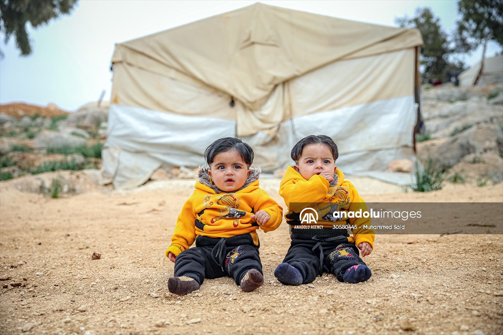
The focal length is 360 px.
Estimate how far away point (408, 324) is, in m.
1.150
